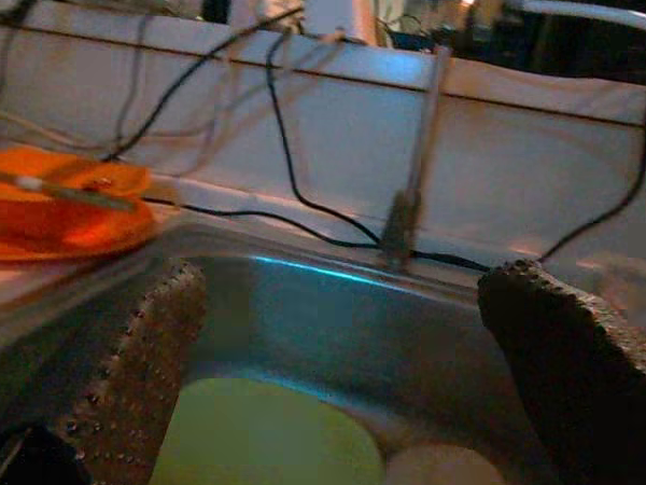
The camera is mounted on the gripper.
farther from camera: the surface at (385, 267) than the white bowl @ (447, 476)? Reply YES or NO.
YES
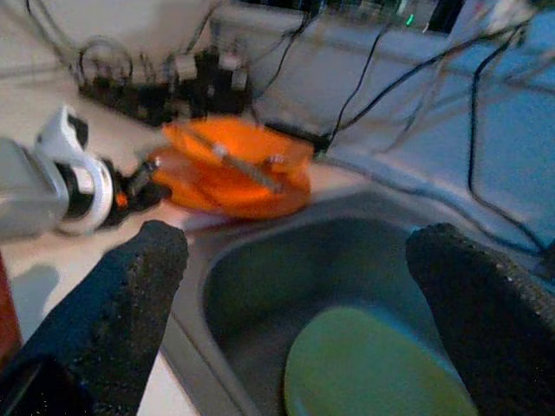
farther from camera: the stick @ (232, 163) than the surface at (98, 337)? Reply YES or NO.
YES
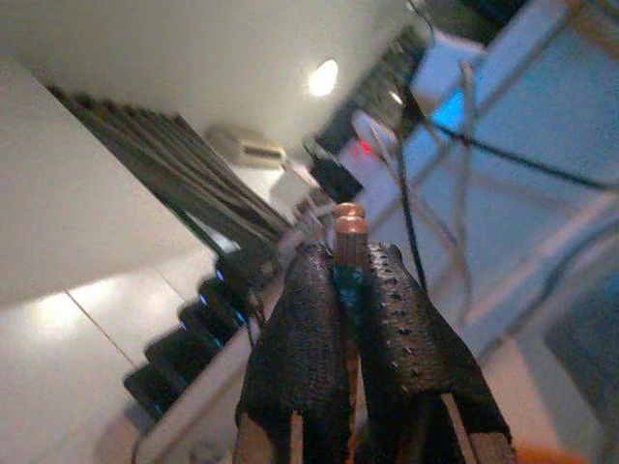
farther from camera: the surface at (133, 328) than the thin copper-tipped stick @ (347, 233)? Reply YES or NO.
YES
